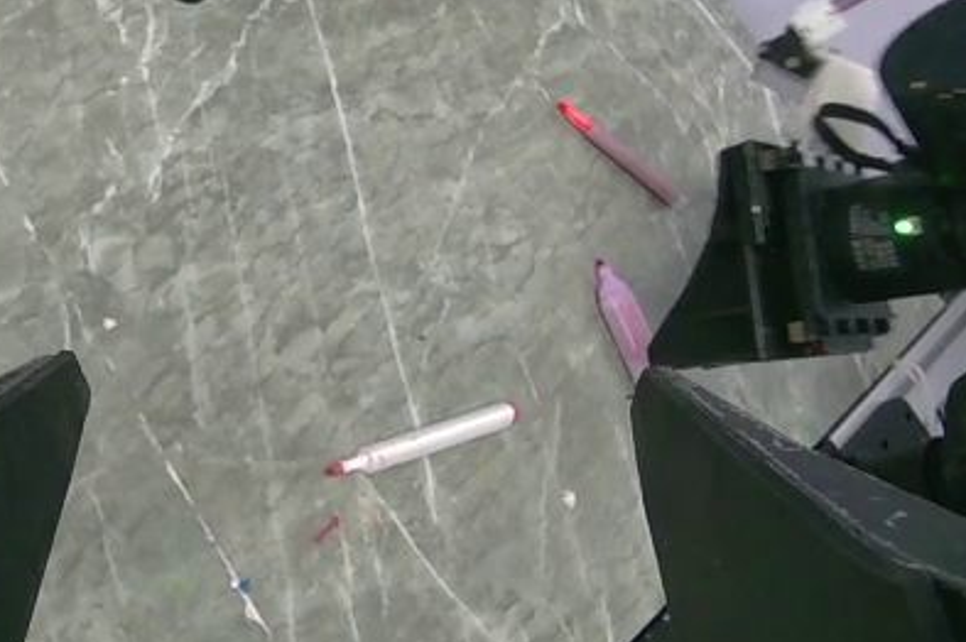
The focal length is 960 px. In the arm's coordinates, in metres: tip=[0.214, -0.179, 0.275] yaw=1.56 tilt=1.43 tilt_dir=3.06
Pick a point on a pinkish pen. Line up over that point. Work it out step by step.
Pinkish pen: at (623, 314)
Where the gripper would land: (45, 638)
Error right in the image ≈ 0.284 m
Error up in the image ≈ 0.203 m
Image right, in the arm's axes = (cos(yaw), sin(yaw)) = (cos(1.56), sin(1.56)) = (0.011, 1.000)
Image up, in the arm's axes = (-sin(yaw), cos(yaw)) = (-1.000, 0.011)
Move = error right · image right + error up · image up = 0.284 · (0.011, 1.000) + 0.203 · (-1.000, 0.011) = (-0.200, 0.286) m
Target = tip + move = (0.214, -0.179) + (-0.200, 0.286) = (0.014, 0.107) m
Distance to move = √((-0.200)² + 0.286²) = 0.349 m
Lined up before the move (within 0.02 m)? 0.349 ≥ 0.02, so no
